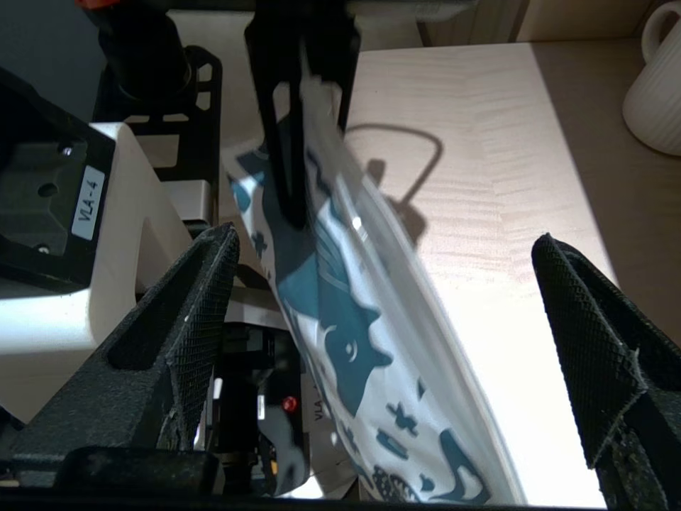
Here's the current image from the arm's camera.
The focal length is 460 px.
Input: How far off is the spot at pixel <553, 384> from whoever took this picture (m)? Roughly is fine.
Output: around 0.32m
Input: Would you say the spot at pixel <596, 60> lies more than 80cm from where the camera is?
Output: no
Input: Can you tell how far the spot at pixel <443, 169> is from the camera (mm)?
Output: around 405mm
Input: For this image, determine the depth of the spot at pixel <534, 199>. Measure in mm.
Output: around 386mm
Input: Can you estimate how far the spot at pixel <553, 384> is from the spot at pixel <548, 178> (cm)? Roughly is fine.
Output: around 18cm
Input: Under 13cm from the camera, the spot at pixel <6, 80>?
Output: no
